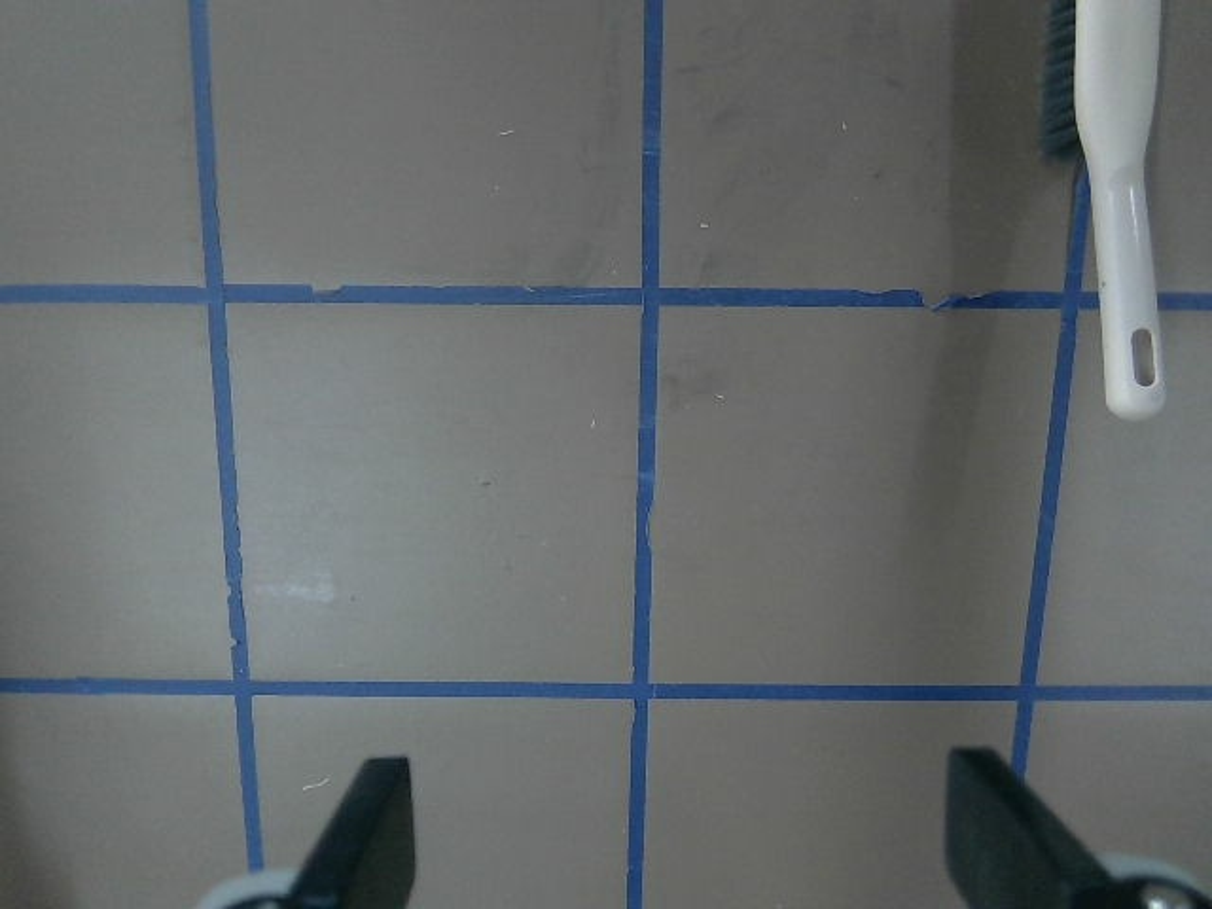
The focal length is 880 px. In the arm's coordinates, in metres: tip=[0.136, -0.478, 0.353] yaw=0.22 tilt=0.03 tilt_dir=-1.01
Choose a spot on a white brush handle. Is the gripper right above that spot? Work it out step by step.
White brush handle: pixel (1118, 29)
Where the gripper would land: (630, 478)
Gap right in the picture ≈ 0.234 m
Gap up in the picture ≈ 0.222 m
Picture right, in the arm's axes = (cos(yaw), sin(yaw)) = (cos(0.22), sin(0.22)) = (0.976, 0.218)
Picture up, in the arm's axes = (-sin(yaw), cos(yaw)) = (-0.218, 0.976)
Move = gap right · picture right + gap up · picture up = 0.234 · (0.976, 0.218) + 0.222 · (-0.218, 0.976) = (0.180, 0.268) m
Target = tip + move = (0.136, -0.478) + (0.180, 0.268) = (0.316, -0.210) m
Length of the move = √(0.180² + 0.268²) = 0.323 m
Lined up (within 0.02 m)? 0.323 ≥ 0.02, so no
